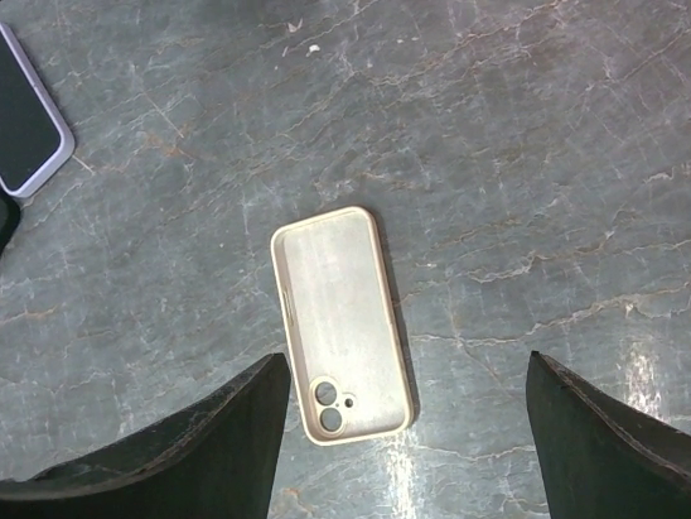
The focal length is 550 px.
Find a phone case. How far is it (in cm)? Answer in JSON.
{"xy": [343, 344], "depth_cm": 37.0}
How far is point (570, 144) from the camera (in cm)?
33.2
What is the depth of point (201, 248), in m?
0.407
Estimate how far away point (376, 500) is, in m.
0.360
